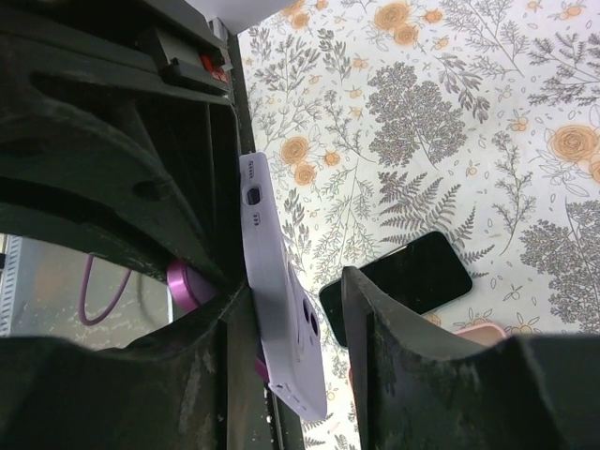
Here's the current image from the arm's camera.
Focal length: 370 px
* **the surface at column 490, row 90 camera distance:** 39.9 cm
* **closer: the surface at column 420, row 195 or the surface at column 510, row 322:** The surface at column 510, row 322
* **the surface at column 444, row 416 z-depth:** 4.7 cm
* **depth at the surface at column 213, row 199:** 12.8 cm
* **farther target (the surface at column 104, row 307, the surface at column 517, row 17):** The surface at column 104, row 307
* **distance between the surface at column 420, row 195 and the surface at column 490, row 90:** 14.0 cm
